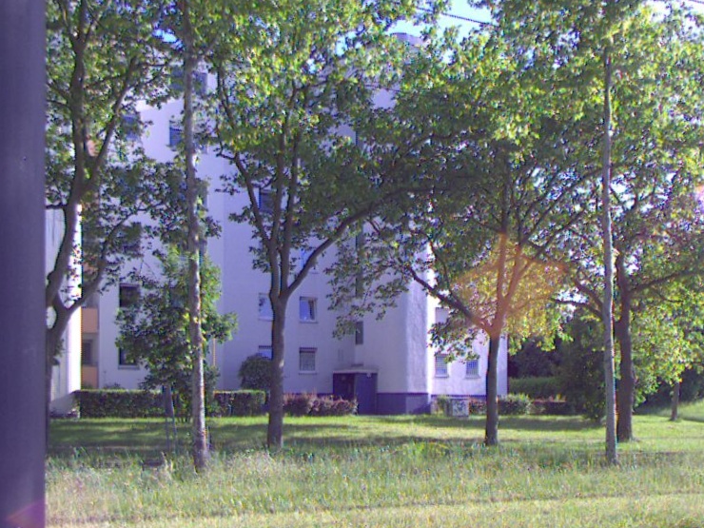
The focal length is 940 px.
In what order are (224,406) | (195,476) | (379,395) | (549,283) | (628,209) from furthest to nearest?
(379,395), (224,406), (549,283), (628,209), (195,476)

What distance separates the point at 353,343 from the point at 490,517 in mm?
44729

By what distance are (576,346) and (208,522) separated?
42358mm

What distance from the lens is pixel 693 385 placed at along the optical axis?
2653 inches

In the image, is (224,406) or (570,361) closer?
(224,406)

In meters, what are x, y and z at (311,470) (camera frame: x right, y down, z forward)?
(-0.57, 2.79, 12.91)

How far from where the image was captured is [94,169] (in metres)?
23.3

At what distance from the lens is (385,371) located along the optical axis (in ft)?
169

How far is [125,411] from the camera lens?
3683 centimetres

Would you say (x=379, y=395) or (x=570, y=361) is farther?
(x=379, y=395)

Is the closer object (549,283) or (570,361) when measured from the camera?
(549,283)

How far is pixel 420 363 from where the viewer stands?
2060 inches

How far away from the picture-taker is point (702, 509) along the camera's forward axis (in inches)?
430

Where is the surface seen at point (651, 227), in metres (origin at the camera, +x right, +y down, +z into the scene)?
(10.35, -1.13, 33.00)

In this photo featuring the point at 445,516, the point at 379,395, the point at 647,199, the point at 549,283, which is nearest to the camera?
the point at 445,516

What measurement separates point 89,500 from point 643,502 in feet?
21.8

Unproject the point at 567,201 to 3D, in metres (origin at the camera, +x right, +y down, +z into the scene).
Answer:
(7.03, -1.90, 31.25)

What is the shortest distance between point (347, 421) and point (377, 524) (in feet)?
92.0

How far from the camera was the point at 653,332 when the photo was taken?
4143 cm

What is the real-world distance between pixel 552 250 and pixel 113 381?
1955cm

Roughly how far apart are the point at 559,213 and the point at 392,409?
14.7 m

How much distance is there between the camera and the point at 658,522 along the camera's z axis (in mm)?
9895

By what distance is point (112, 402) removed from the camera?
40684 mm
